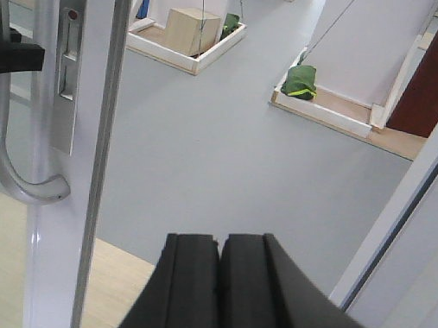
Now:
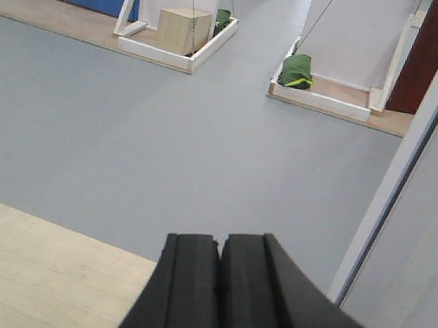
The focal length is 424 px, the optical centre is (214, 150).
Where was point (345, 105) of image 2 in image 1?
[347, 120]
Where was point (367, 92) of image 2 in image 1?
[369, 108]
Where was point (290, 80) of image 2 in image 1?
[294, 90]
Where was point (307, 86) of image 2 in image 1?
[310, 97]
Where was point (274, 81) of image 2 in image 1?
[277, 89]
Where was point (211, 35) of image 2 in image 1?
[218, 39]
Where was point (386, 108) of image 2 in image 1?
[387, 126]
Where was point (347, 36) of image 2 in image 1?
[354, 51]
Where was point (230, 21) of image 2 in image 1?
[238, 26]
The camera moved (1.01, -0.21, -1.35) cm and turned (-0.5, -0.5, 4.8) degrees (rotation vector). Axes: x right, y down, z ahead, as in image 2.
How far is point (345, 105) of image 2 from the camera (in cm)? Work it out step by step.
In image 1: (347, 120)
Lens distortion: small
Corrected for the turn = (347, 120) rotated by (0.5, 0.5, -4.8) degrees = (348, 105)
Disparity in x = 348 − 345 = 3 px, too small to triangulate
Depth by eye ≈ 247.7 cm
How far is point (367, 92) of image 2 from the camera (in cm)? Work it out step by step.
In image 1: (369, 108)
Lens distortion: small
Corrected for the turn = (369, 108) rotated by (0.5, 0.5, -4.8) degrees = (369, 91)
Disparity in x = 369 − 367 = 2 px, too small to triangulate
Depth by eye ≈ 282.7 cm
